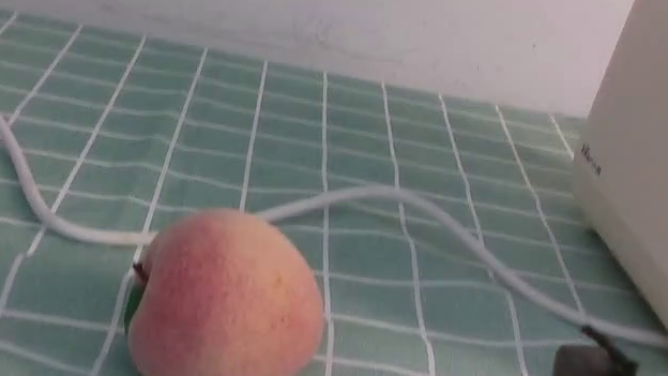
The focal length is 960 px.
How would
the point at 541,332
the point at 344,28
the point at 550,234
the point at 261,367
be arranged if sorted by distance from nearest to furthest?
the point at 261,367 → the point at 541,332 → the point at 550,234 → the point at 344,28

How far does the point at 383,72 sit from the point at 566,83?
0.152 metres

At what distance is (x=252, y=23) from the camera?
765mm

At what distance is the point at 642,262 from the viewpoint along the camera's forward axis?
51.6cm

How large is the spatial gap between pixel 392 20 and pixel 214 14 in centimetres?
14.1

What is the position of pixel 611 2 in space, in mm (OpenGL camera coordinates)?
(221, 147, -768)

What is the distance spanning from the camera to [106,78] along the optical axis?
2.136 ft

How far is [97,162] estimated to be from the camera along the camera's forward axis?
53.0 centimetres

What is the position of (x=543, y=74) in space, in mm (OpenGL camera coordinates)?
(172, 94, -794)

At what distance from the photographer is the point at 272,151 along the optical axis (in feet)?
1.995

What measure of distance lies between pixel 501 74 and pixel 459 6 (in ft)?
0.226

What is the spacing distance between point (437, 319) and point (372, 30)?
347 mm

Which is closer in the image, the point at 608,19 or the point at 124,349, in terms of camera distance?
the point at 124,349

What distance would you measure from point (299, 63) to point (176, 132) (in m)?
0.208

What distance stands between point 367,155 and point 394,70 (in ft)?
0.541

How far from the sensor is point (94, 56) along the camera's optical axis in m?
0.681

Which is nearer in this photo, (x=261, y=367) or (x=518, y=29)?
(x=261, y=367)

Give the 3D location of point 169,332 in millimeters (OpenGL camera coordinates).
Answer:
(-60, -53, -356)

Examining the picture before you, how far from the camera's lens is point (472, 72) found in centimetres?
79.1

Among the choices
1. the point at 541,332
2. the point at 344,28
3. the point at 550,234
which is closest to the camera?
the point at 541,332

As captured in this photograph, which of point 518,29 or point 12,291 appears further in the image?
point 518,29

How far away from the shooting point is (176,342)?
35.7cm

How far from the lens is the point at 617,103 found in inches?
22.55
